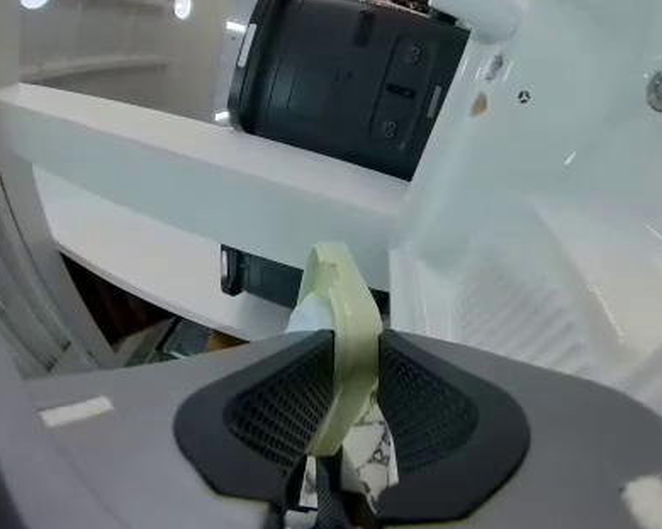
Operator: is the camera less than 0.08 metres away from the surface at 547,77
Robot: no
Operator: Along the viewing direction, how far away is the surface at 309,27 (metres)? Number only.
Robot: 0.547
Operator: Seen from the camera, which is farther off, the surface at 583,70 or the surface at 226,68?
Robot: surface at 226,68
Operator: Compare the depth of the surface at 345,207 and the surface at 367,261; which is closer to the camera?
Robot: surface at 345,207
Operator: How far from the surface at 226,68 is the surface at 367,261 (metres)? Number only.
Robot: 5.111
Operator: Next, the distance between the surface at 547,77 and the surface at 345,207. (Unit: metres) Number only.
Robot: 0.402
